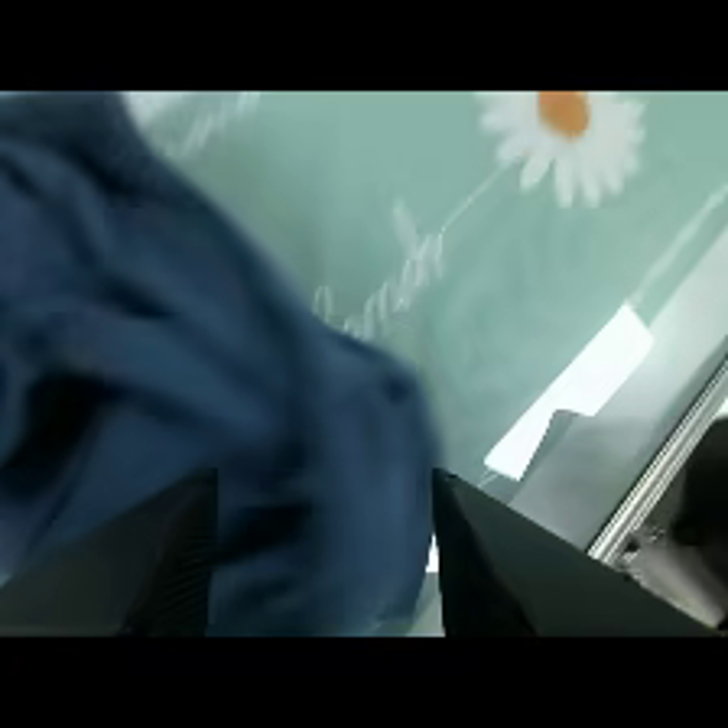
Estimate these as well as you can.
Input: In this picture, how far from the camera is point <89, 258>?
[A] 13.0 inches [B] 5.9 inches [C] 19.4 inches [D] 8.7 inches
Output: [A]
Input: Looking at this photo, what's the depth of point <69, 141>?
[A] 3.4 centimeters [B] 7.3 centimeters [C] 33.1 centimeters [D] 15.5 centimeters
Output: [C]
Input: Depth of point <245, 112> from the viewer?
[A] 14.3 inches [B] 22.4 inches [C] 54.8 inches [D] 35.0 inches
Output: [A]
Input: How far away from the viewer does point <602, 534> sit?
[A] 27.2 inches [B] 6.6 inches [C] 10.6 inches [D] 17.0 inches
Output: [D]
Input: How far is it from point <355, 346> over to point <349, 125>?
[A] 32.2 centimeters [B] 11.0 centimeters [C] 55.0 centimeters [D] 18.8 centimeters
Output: [B]
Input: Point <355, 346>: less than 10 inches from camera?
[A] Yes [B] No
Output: [B]
